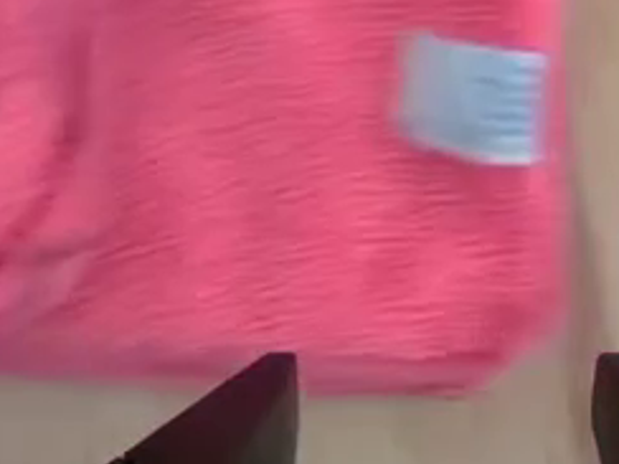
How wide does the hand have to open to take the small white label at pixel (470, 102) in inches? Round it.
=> 1 in
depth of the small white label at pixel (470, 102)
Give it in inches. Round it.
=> 6 in
